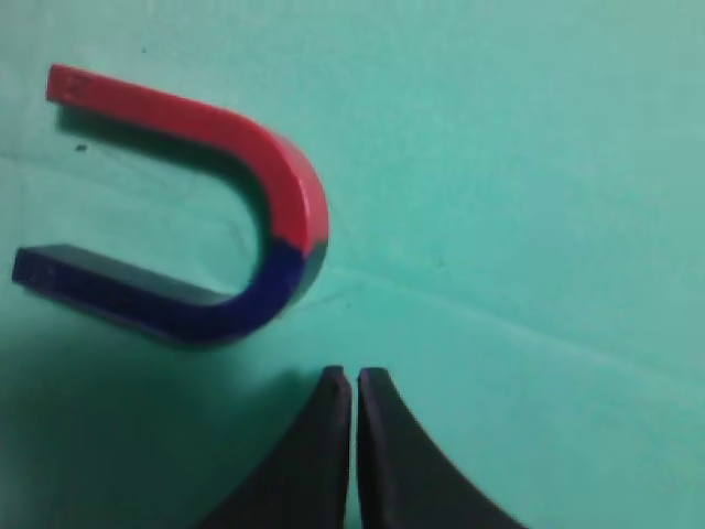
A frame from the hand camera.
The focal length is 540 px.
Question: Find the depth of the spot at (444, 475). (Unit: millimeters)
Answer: 77mm

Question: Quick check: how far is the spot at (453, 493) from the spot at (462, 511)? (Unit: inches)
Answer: 0.2in

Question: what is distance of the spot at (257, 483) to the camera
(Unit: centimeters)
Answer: 7.1cm

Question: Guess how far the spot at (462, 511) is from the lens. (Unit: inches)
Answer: 2.6in

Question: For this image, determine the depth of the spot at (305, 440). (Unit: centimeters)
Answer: 8.6cm

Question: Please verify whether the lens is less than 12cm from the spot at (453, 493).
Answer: yes

